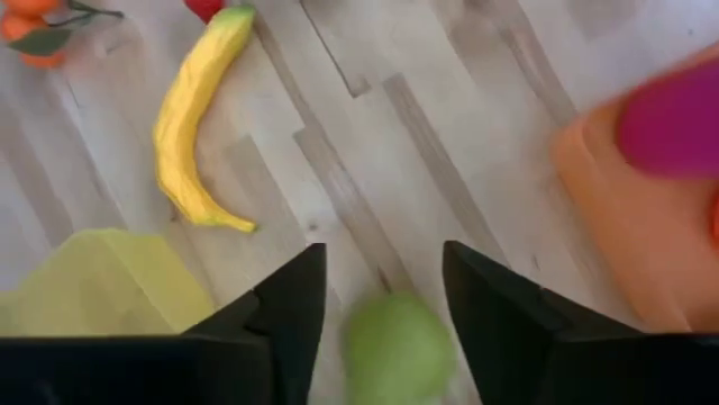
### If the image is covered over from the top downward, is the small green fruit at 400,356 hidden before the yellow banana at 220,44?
no

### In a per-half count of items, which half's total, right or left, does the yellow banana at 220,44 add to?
left

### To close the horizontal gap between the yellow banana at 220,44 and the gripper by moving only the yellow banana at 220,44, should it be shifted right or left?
right

